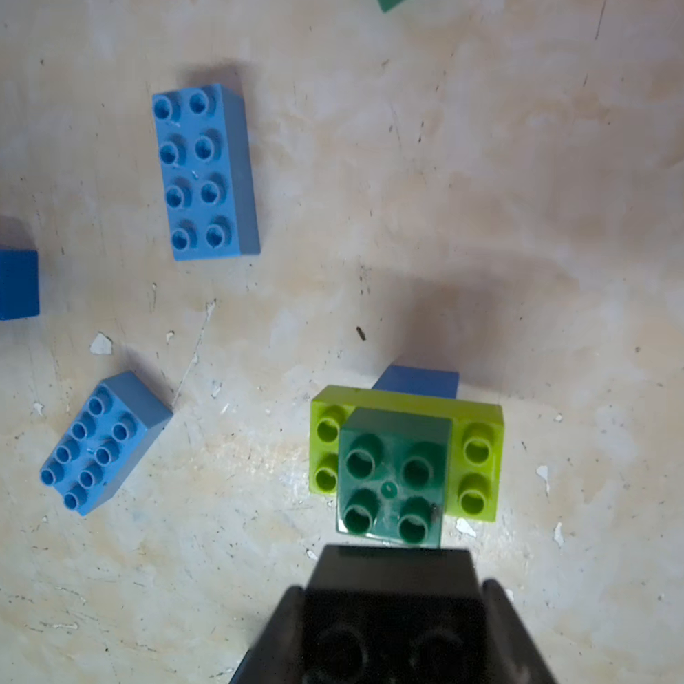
How much is the distance from the blue brick near (120, 420) to the dark green square brick near (396, 446)? Use a full sentence.
Answer: From the blue brick near (120, 420) to the dark green square brick near (396, 446) it is 15.0 centimeters.
Sanity check: how long is the blue brick near (120, 420) really? Use a full sentence.
Answer: End to end, the blue brick near (120, 420) spans about 6.5 centimeters.
